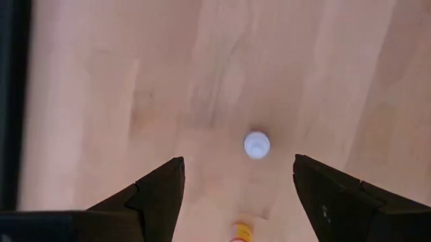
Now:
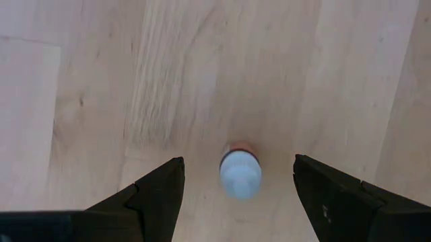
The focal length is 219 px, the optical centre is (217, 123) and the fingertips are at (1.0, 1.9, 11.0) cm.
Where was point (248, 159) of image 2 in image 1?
[262, 136]
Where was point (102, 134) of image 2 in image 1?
[164, 119]
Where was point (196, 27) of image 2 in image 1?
[230, 49]
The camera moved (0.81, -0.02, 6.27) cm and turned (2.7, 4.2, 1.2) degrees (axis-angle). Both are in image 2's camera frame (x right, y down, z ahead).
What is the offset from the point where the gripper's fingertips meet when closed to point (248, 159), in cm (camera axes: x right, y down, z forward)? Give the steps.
Same point in image 1: (262, 136)
Lens distortion: small
Corrected for the turn = (262, 136) rotated by (-2.7, -4.2, -1.2) degrees = (246, 145)
Shift in y = 145 - 159 = -14 px
Pixels from centre = 145 - 123 = 22 px
Depth = (focal length × move down - pixels from centre × move ahead) / shift = (219 × (-0.02) - 22 × 6.27) / (-14) = (-4.38 - 137.94) / (-14) = -142.32 / (-14) = 10.2 cm
Right of the camera = (x - centre x) × depth / focal length = (248 - 217) × 10.2 / 219 = 1.4 cm
Down from the camera = (y - centre y) × depth / focal length = (159 - 123) × 10.2 / 219 = 1.7 cm
Offset = (right, down, depth) - fingertips = (1.4, 1.7, 10.2) - (1.0, 1.9, 11.0) = (0.4, -0.2, -0.8) cm
Between the fingers? yes
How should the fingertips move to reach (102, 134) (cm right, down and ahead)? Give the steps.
Same point in image 1: (164, 119)
Lens distortion: small
Corrected for the turn = (164, 119) rotated by (-2.7, -4.2, -1.2) degrees = (147, 131)
Shift in x = 147 - 102 = 45 px
Pixels from centre = 147 - 217 = -70 px
Depth = (focal length × move right - pixels from centre × move ahead) / shift = (219 × 0.81 - (-70) × 6.27) / 45 = (177.39 - (-438.9)) / 45 = 616.29 / 45 = 13.7 cm
Right of the camera = (x - centre x) × depth / focal length = (102 - 217) × 13.7 / 219 = -7.2 cm
Down from the camera = (y - centre y) × depth / focal length = (134 - 123) × 13.7 / 219 = 0.7 cm
Offset = (right, down, depth) - fingertips = (-7.2, 0.7, 13.7) - (1.0, 1.9, 11.0) = (-8.2, -1.2, 2.7) cm
Between the fingers? no
